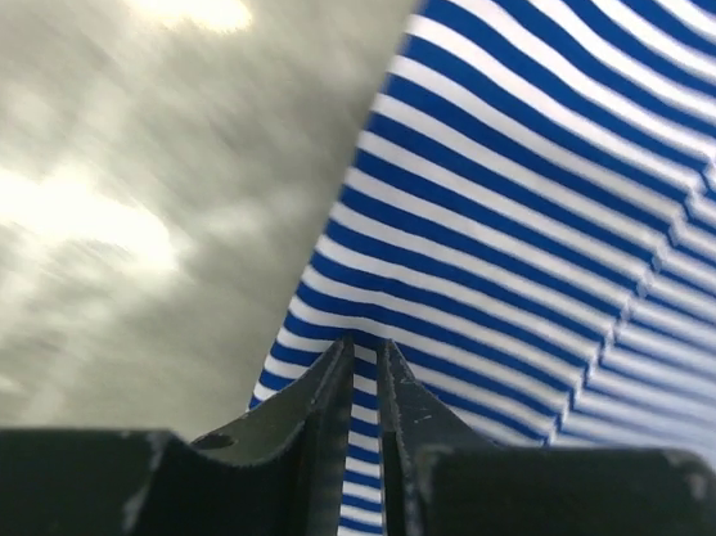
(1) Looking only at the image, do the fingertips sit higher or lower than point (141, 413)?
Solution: Higher
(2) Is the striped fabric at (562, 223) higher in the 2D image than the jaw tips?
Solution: Yes
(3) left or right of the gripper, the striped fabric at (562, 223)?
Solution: Right
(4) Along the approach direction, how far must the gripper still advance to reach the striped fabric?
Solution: 31 millimeters
